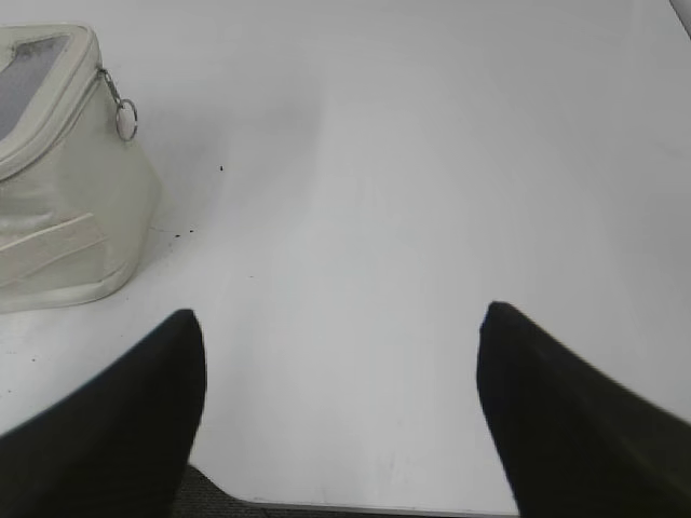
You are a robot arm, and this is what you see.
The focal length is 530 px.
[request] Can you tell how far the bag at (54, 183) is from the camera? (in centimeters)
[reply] 30.7 cm
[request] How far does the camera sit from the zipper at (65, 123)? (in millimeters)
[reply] 313 mm
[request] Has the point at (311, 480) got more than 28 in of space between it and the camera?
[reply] no
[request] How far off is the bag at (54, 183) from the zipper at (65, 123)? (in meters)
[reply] 0.037 m
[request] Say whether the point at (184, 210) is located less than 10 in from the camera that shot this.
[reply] no
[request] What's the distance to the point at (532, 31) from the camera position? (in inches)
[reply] 21.3 in
